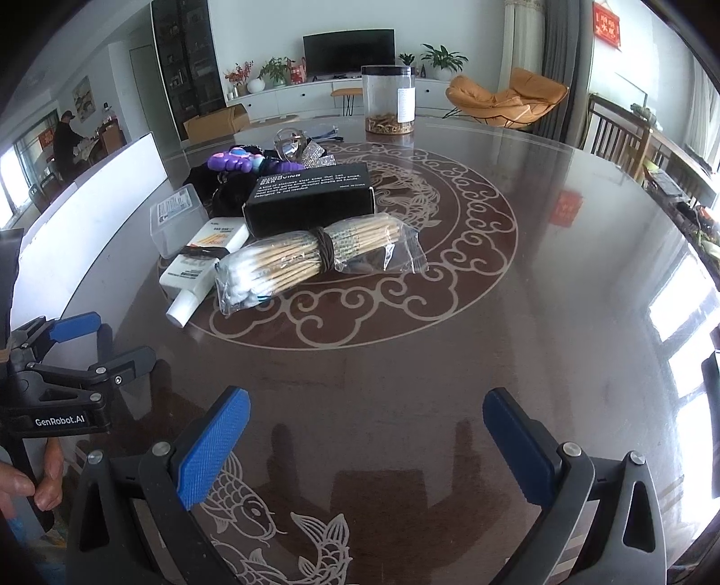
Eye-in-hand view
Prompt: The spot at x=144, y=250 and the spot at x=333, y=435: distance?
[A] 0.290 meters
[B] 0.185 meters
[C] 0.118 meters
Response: A

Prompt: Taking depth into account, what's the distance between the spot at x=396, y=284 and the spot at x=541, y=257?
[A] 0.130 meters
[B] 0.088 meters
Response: A

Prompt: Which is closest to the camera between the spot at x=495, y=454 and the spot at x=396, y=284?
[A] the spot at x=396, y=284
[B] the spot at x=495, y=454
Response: B

